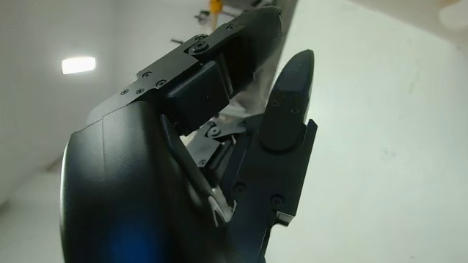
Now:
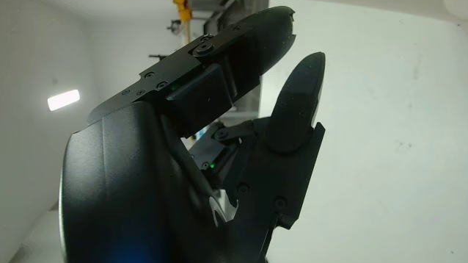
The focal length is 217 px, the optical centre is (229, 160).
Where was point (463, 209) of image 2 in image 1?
[431, 219]
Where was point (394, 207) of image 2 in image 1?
[369, 212]
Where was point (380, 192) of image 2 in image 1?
[359, 197]
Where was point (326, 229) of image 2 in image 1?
[304, 228]
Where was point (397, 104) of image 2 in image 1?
[390, 115]
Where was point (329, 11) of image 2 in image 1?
[348, 21]
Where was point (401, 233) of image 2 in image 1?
[370, 237]
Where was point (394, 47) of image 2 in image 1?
[398, 61]
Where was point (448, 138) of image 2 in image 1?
[429, 151]
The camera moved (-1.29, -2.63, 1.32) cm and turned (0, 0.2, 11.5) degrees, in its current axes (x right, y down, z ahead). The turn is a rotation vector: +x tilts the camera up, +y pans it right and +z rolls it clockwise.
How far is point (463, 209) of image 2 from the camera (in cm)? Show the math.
In image 1: (431, 219)
Lens distortion: too large to triangulate
Depth ≈ 18.1 cm
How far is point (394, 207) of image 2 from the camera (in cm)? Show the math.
In image 1: (369, 212)
Lens distortion: small
Corrected for the turn = (369, 212) rotated by (0, -0.2, -11.5) degrees = (375, 183)
Parallax in y = 183 - 207 = -24 px
Pixels from centre = 183 - 160 = 23 px
Depth = (focal length * move down - pixels from centre * move ahead) / parallax = (217 * (-2.63) - 23 * 1.32) / (-24) = (-570.71 - 30.36) / (-24) = -601.07 / (-24) = 25.0 cm
